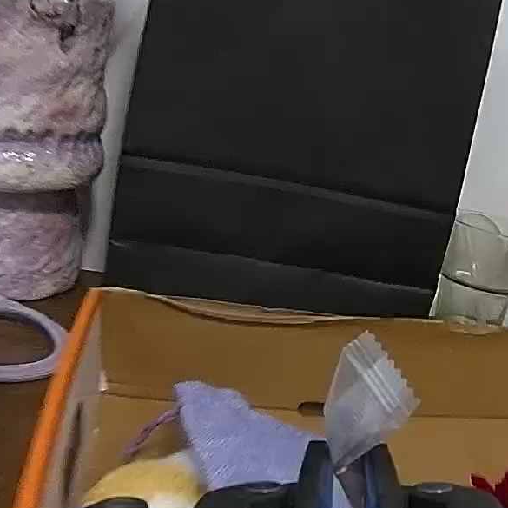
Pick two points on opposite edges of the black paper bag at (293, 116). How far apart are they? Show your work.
Real size: about 25.1 cm
Opposite edges: (133, 84), (468, 151)
Apparent size = sqrt((468 - 133)^2 + (151 - 84)^2) = 342 px
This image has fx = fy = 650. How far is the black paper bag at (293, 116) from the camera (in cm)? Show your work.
Distance = focal length * real size / apparent size = 650 * 25.1 / 342 = 47.7 cm
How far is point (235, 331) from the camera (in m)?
0.398
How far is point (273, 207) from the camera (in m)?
0.480
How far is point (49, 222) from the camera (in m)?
0.474
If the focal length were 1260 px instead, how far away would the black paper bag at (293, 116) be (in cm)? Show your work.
Distance = focal length * real size / apparent size = 1260 * 25.1 / 342 = 92.5 cm
